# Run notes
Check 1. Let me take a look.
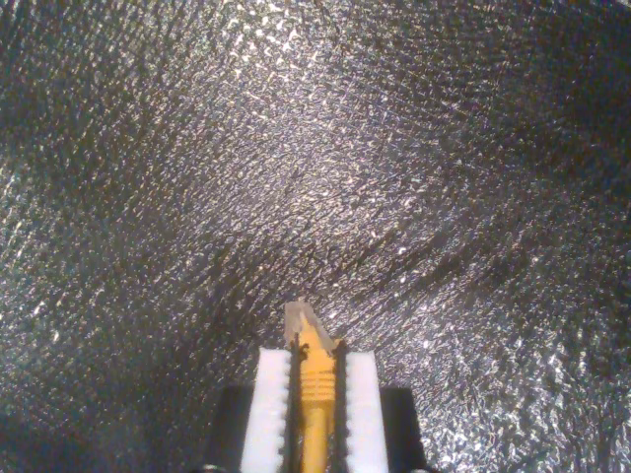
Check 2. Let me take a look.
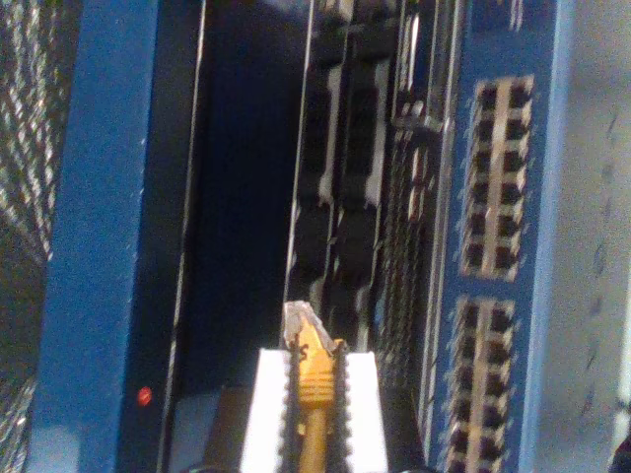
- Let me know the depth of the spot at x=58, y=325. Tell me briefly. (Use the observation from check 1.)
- I'd say 33.5 cm.
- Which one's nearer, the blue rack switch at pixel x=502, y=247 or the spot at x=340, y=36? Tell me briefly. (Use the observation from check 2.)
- Pretty sure it's the blue rack switch at pixel x=502, y=247.
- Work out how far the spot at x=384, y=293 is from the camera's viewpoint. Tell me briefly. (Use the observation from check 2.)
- About 29.0 cm from the camera.
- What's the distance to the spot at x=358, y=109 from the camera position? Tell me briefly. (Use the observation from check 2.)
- The depth is 30.2 cm.
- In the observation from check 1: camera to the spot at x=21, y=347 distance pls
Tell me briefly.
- That's 33.4 cm.
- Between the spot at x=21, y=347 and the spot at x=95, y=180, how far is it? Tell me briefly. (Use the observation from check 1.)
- Just about 10.1 cm.
